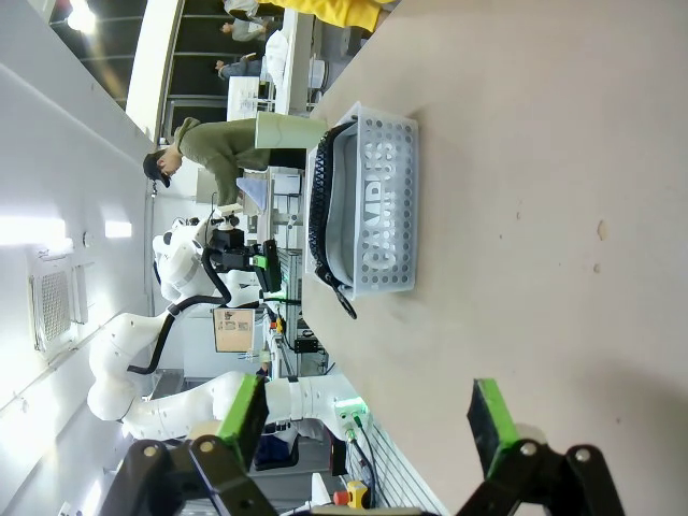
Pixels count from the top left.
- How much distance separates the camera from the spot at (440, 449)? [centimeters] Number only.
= 36.2
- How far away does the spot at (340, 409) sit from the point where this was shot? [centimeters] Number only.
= 94.3
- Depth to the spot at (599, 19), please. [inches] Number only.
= 6.7
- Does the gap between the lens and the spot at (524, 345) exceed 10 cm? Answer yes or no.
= yes
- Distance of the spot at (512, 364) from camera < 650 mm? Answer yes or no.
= yes
